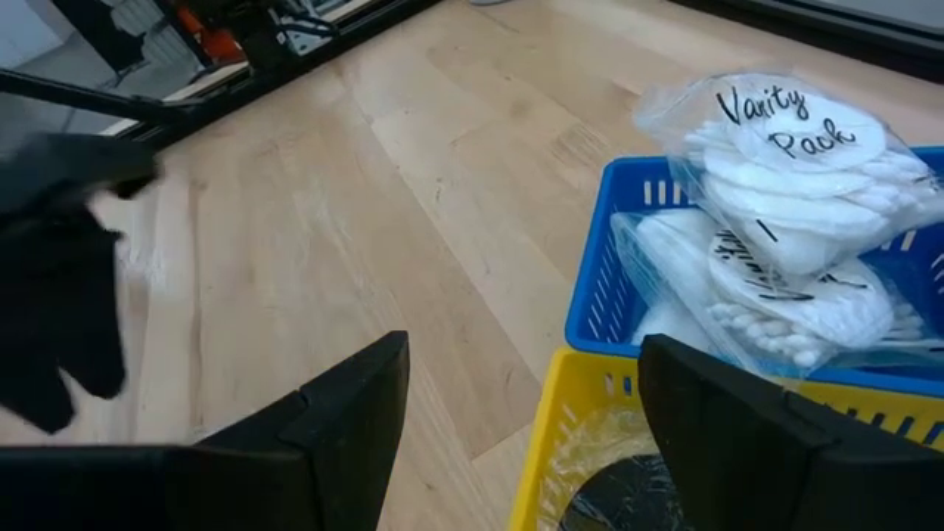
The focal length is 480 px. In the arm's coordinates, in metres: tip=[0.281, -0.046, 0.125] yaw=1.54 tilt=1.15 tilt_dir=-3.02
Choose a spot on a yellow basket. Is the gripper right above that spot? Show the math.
Yellow basket: pixel (592, 378)
Going straight down, the gripper lands at: (580, 470)
Offset right in the image ≈ 0.009 m
Offset up in the image ≈ 0.032 m
Image right, in the arm's axes = (cos(yaw), sin(yaw)) = (cos(1.54), sin(1.54)) = (0.031, 1.000)
Image up, in the arm's axes = (-sin(yaw), cos(yaw)) = (-1.000, 0.031)
Move = offset right · image right + offset up · image up = 0.009 · (0.031, 1.000) + 0.032 · (-1.000, 0.031) = (-0.032, 0.010) m
Target = tip + move = (0.281, -0.046) + (-0.032, 0.010) = (0.249, -0.036) m
Distance to move = √((-0.032)² + 0.010²) = 0.034 m
Lined up (within 0.02 m)? 0.034 ≥ 0.02, so no
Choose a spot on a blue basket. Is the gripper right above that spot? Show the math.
Blue basket: pixel (637, 189)
Going straight down, the gripper lands at: (580, 470)
Offset right in the image ≈ 0.049 m
Offset up in the image ≈ 0.132 m
Image right, in the arm's axes = (cos(yaw), sin(yaw)) = (cos(1.54), sin(1.54)) = (0.031, 1.000)
Image up, in the arm's axes = (-sin(yaw), cos(yaw)) = (-1.000, 0.031)
Move = offset right · image right + offset up · image up = 0.049 · (0.031, 1.000) + 0.132 · (-1.000, 0.031) = (-0.130, 0.053) m
Target = tip + move = (0.281, -0.046) + (-0.130, 0.053) = (0.151, 0.007) m
Distance to move = √((-0.130)² + 0.053²) = 0.140 m
Lined up (within 0.02 m)? 0.140 ≥ 0.02, so no
